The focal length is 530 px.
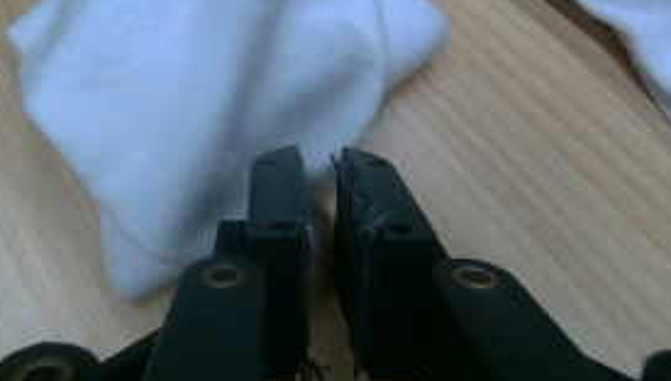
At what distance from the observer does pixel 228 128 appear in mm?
93

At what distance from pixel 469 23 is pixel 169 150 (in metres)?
0.088

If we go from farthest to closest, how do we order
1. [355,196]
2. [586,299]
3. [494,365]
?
1. [586,299]
2. [355,196]
3. [494,365]

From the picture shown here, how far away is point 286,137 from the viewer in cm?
10.1

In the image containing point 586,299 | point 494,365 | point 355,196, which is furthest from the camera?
point 586,299

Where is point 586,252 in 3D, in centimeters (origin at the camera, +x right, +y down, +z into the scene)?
(5.3, 1.3, 12.2)

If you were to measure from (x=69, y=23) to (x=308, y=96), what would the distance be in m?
0.045

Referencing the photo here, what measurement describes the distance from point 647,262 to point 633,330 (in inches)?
0.62

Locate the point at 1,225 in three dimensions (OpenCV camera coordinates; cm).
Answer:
(-7.0, 0.8, 10.3)

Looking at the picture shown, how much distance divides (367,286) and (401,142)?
53mm

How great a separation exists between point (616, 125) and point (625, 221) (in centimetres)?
2.4

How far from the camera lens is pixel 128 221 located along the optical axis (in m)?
0.091

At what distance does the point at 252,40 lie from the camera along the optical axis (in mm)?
103

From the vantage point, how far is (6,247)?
0.101 m

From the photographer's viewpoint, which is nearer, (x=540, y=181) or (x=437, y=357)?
(x=437, y=357)

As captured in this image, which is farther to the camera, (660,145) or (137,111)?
(660,145)

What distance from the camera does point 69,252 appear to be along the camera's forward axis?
0.339 feet

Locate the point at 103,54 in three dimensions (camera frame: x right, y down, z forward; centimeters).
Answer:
(-4.0, -2.3, 8.6)

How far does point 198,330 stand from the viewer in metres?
0.060

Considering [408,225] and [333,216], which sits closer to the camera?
[408,225]

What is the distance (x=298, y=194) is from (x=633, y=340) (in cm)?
7.8

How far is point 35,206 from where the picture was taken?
10.5cm

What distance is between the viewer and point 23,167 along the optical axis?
108 millimetres
